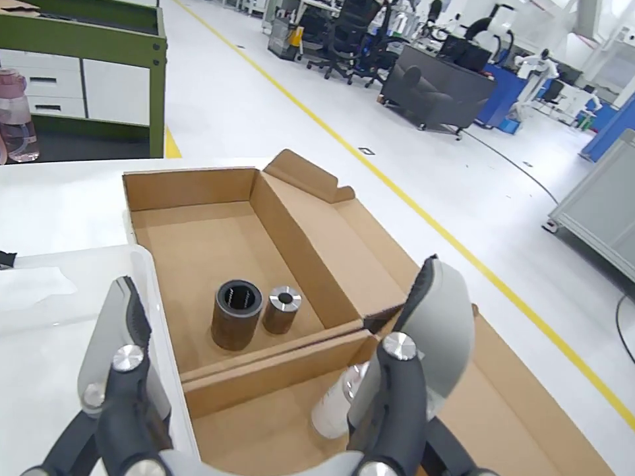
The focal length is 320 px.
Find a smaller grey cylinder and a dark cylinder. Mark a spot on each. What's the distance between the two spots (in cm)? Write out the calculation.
Smaller grey cylinder: pixel (285, 309), depth ≈ 36.7 cm
Dark cylinder: pixel (237, 314), depth ≈ 32.3 cm
Difference across the image ≈ 4.9 cm
Depth difference = 36.7 - 32.3 = 4.4 cm
Distance = sqrt(difference across the image^2 + depth difference^2) = sqrt(4.9^2 + 4.4^2) = 6.6 cm
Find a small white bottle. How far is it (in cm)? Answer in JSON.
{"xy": [330, 412], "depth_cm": 29.4}
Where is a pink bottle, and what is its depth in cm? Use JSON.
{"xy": [11, 117], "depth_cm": 72.8}
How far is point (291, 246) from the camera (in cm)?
47.2
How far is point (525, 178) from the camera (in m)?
3.352
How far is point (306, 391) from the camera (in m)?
0.356
